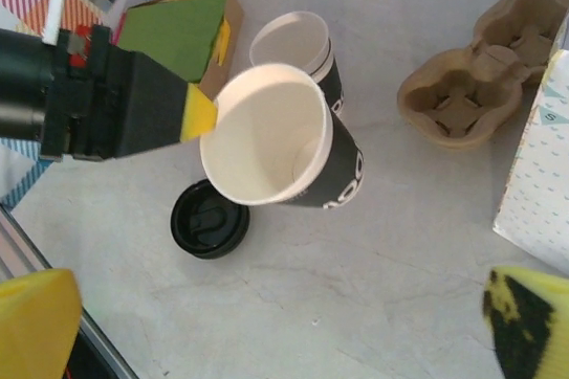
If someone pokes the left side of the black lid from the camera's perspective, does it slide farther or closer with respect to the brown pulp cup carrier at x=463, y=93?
closer
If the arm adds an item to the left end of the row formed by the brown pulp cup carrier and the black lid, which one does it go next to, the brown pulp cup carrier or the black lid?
the black lid
